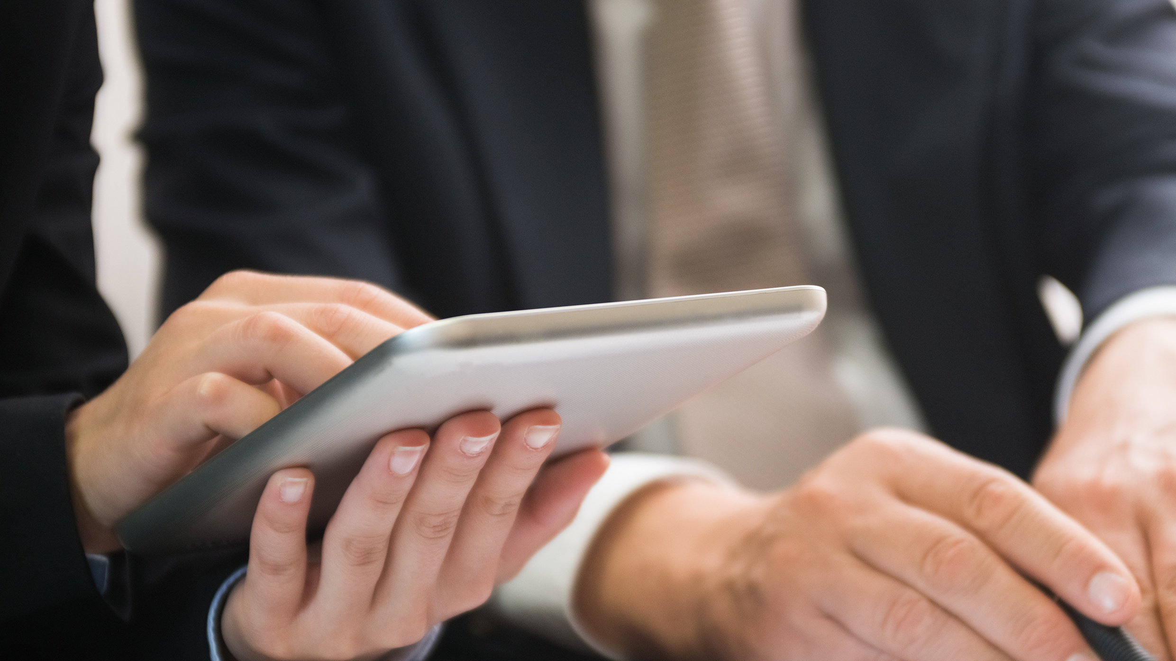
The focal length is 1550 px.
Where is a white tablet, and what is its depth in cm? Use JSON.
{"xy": [492, 377], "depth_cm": 41.5}
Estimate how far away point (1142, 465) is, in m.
0.60
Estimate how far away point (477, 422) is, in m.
0.45
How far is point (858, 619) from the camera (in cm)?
55.1
